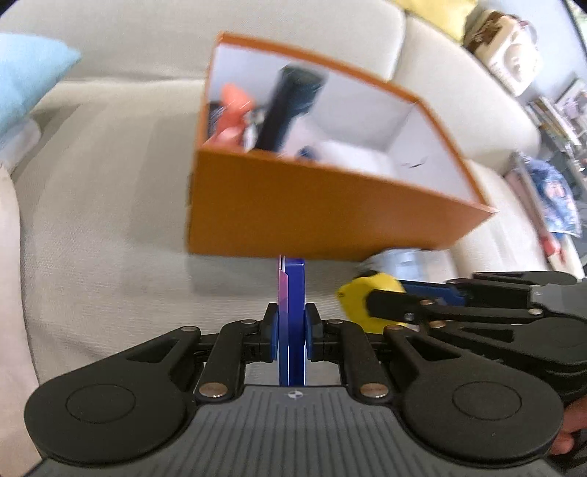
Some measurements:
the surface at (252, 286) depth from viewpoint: 222 mm.
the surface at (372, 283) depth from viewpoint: 196 mm.
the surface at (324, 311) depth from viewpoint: 236 mm.
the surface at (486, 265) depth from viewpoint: 381 mm.
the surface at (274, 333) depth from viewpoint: 107 mm.
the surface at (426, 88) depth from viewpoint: 486 mm.
